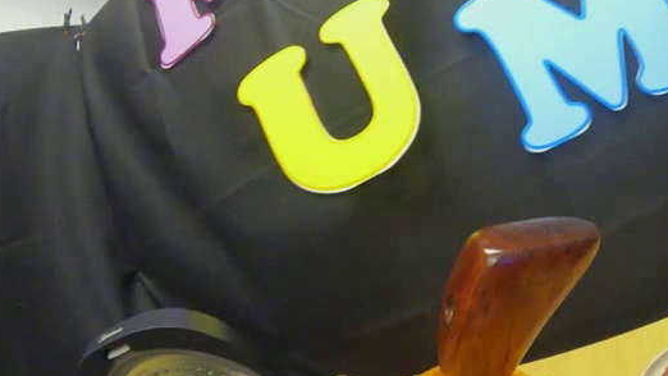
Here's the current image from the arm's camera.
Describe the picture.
Colourful cut-out letters, including a yellow U and a blue M, are on a black cloth, with a shiny reddish-brown object and part of a dark rounded item below.

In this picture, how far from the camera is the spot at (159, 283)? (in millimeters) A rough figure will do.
Estimated at 937 millimetres.

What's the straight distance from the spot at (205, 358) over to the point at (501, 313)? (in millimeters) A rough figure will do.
That's roughly 339 millimetres.

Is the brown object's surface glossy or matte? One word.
Glossy

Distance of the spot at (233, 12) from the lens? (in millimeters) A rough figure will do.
It's 773 millimetres away.

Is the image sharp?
It is a little soft and grainy, but the main shapes are clear.

